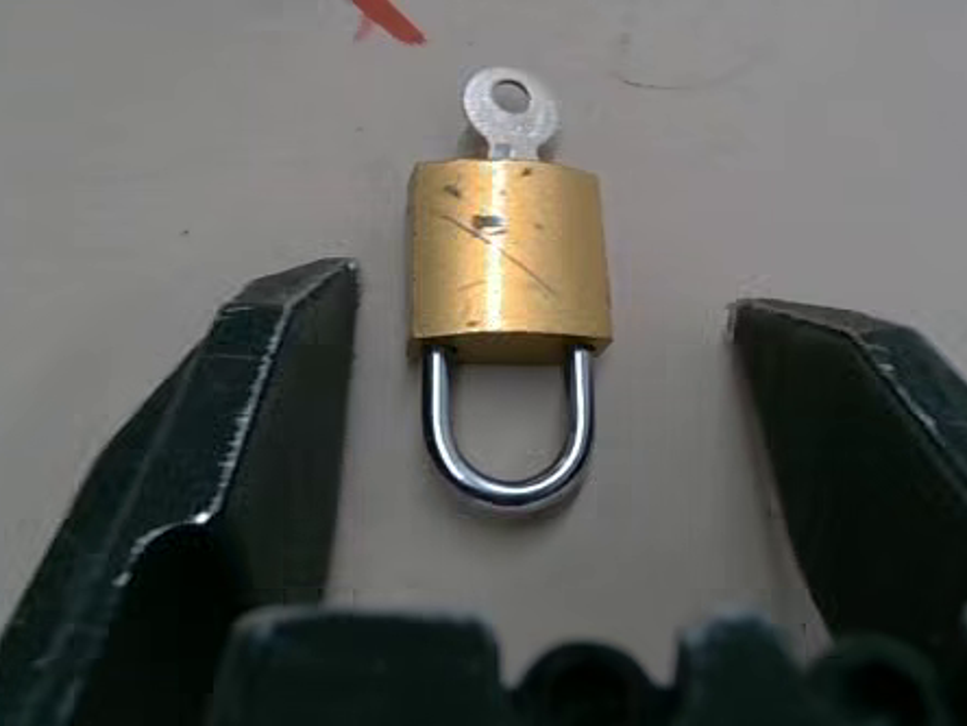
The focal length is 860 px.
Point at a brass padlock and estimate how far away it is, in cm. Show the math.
Position in the image: (508, 262)
Endpoints: (412, 288), (608, 288)
Span in pixels = 608 - 412 = 196 px
Actual span ≈ 2.3 cm
Distance = focal length · actual span / span in pixels = 860 · 2.3 / 196 = 10.1 cm
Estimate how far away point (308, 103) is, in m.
0.114
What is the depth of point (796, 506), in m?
0.090
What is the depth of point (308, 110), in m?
0.114
